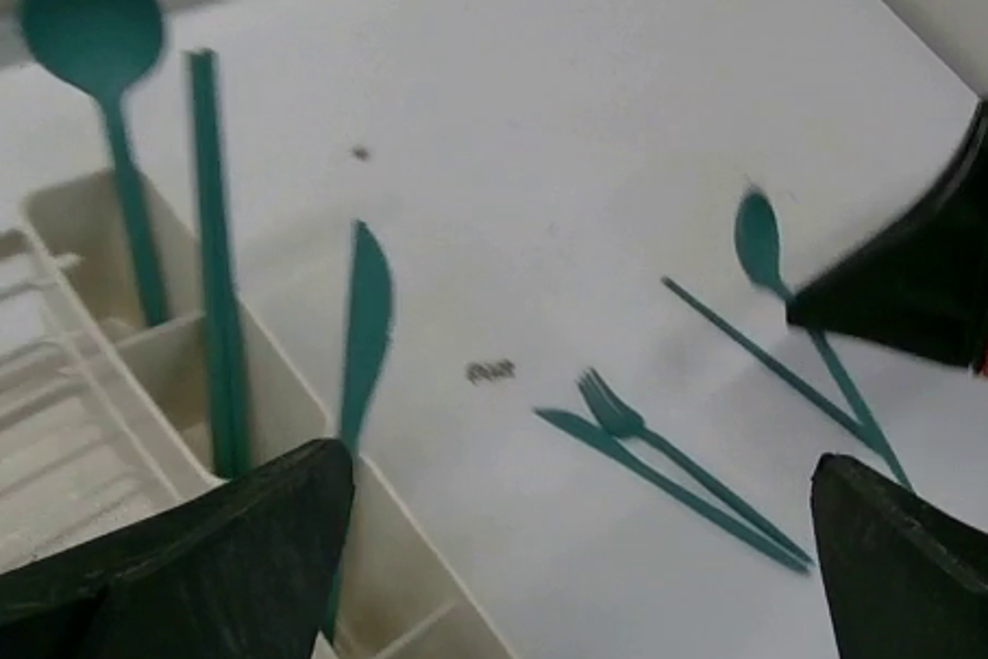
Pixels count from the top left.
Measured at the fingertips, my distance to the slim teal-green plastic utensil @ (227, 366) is 19.7 cm.
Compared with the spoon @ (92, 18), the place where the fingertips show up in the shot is lower.
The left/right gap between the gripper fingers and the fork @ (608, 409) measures 0.2 cm to the right.
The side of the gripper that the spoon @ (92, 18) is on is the left.
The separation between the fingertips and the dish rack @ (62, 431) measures 35.7 cm.
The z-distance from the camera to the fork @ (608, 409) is 51.7 cm.
